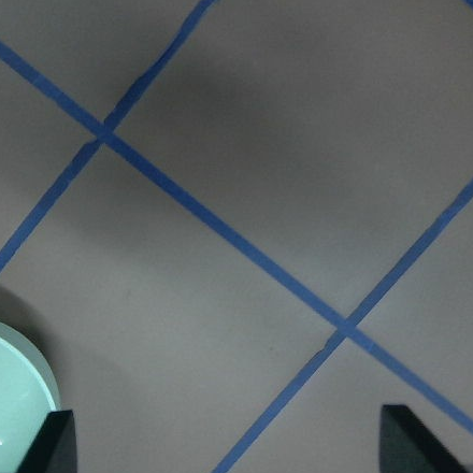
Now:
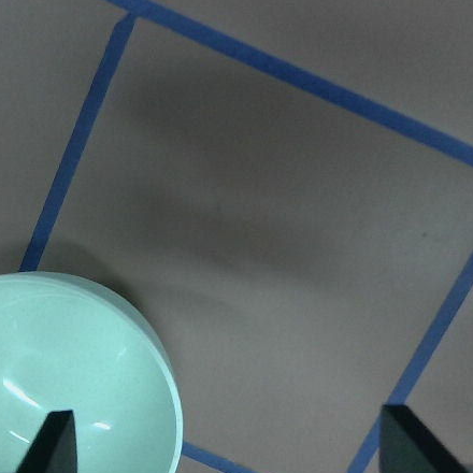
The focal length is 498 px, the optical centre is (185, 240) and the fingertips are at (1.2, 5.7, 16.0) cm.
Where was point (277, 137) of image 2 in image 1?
[182, 256]
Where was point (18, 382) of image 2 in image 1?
out of view
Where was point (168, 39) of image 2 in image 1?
[121, 165]
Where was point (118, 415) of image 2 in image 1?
[11, 434]
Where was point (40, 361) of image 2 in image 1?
out of view
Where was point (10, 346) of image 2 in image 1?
out of view
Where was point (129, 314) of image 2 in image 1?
[35, 363]
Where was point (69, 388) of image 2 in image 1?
out of view
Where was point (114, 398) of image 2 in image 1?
[10, 420]
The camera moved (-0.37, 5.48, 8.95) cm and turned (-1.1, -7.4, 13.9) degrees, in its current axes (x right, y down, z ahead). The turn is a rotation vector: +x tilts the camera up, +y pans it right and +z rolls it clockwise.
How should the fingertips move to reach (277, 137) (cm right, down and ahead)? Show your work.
Match in image 1: (182, 256)
Lens distortion: small
Corrected for the turn = (182, 256) rotated by (1.1, 7.4, -13.9) degrees = (249, 239)
Shift in y = 239 - 137 = 102 px
Pixels from centre = 239 - 240 = -1 px
Depth = (focal length * move down - pixels from centre * move ahead) / shift = (498 * 5.48 - (-1) * 8.95) / 102 = (2729.04 - (-8.95)) / 102 = 2737.99 / 102 = 26.8 cm
Right of the camera = (x - centre x) * depth / focal length = (277 - 185) * 26.8 / 498 = 5.0 cm
Down from the camera = (y - centre y) * depth / focal length = (137 - 240) * 26.8 / 498 = -5.5 cm
From the fingertips = (right, down, depth) - fingertips = (5.0, -5.5, 26.8) - (1.2, 5.7, 16.0) = (3.8, -11.2, 10.8) cm
Would closing now pinch that exact spot? no
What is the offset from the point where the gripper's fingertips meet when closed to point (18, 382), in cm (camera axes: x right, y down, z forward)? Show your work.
Match in image 1: out of view, so can't triangulate
Depth by eye: about 29.9 cm
Right of the camera = (x - centre x) * depth / focal length = (18 - 185) * 29.9 / 498 = -10.0 cm
Down from the camera = (y - centre y) * depth / focal length = (382 - 240) * 29.9 / 498 = 8.5 cm
From the fingertips = (right, down, depth) - fingertips = (-10.0, 8.5, 29.9) - (1.2, 5.7, 16.0) = (-11.2, 2.8, 13.9) cm
Would closing now pinch that exact spot? no
